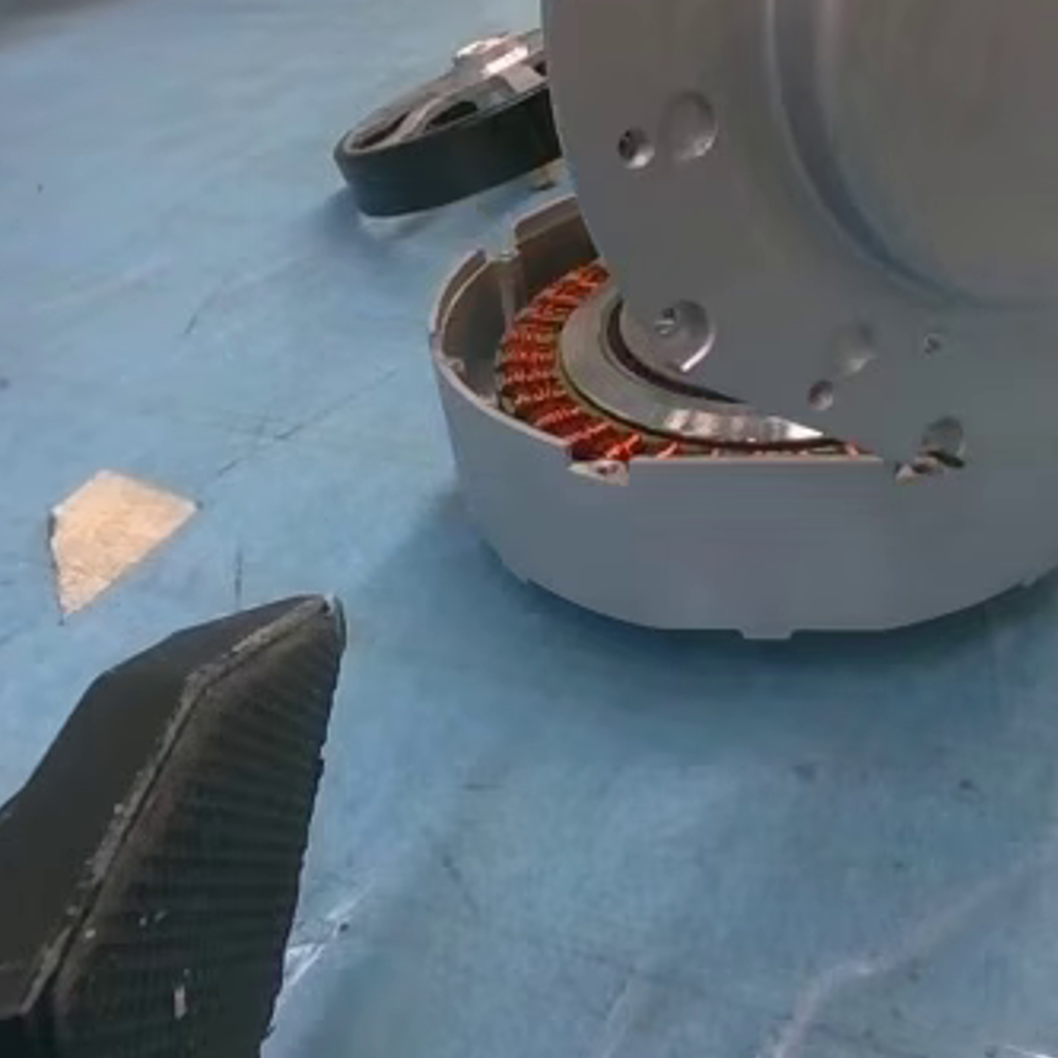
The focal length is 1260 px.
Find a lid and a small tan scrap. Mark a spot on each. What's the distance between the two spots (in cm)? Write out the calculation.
Lid: pixel (1011, 36), depth ≈ 10.2 cm
Small tan scrap: pixel (109, 535), depth ≈ 19.0 cm
Offset in the image plane ≈ 11.8 cm
Depth offset = 19.0 − 10.2 = 8.8 cm
Total distance = √(offset in the image plane² + depth offset²) = √(11.8² + 8.8²) = 14.7 cm
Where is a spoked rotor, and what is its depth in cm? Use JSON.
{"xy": [446, 128], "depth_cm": 26.8}
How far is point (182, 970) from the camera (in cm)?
7.2
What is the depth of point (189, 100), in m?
0.391
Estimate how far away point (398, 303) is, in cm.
24.9
